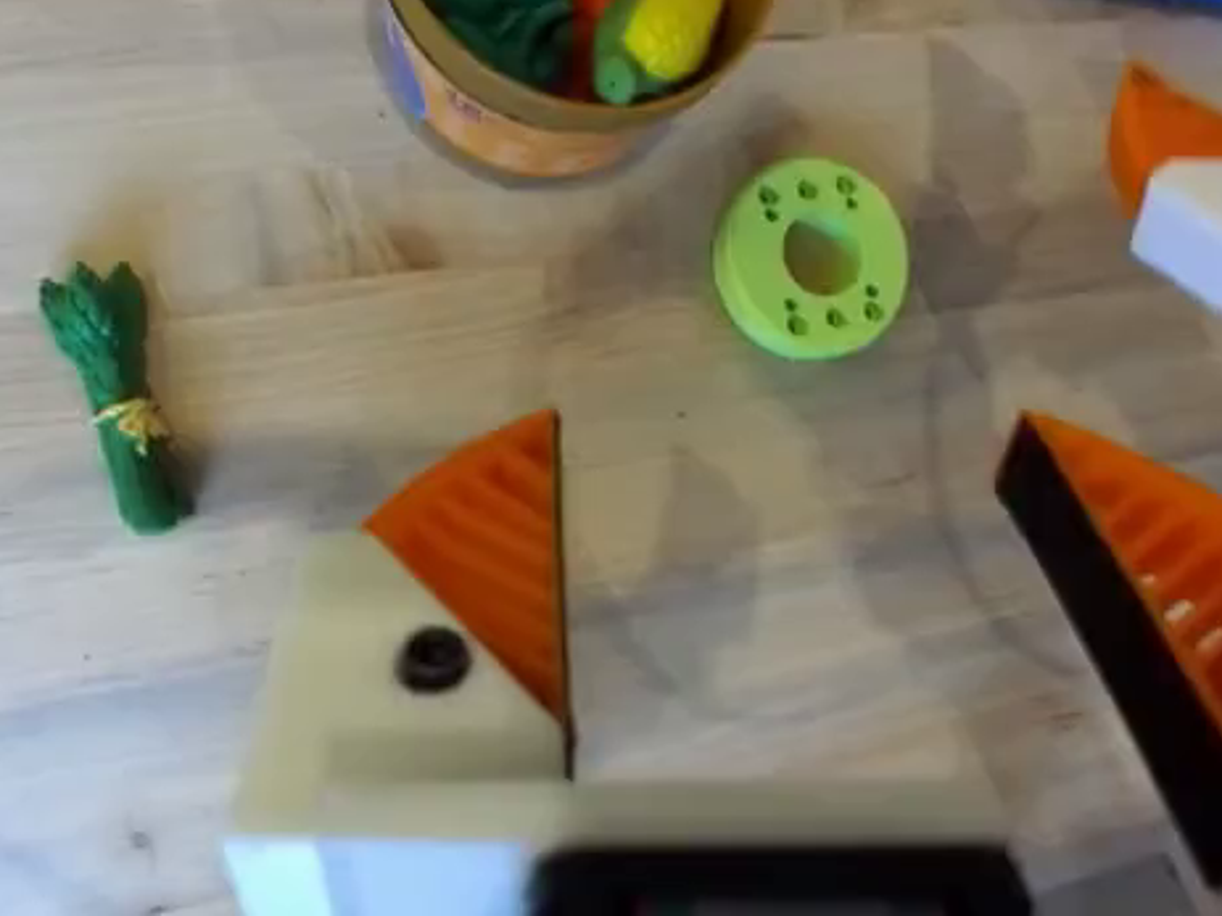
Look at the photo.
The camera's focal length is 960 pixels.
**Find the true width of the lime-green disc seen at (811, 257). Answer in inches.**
Around 3.6 in across.

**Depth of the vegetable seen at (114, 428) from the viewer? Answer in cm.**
I'd say 35.1 cm.

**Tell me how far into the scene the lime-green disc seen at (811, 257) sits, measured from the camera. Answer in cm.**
The lime-green disc seen at (811, 257) sits about 44.0 cm away.

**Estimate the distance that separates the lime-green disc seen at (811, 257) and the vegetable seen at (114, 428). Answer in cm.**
Close to 30.3 cm.

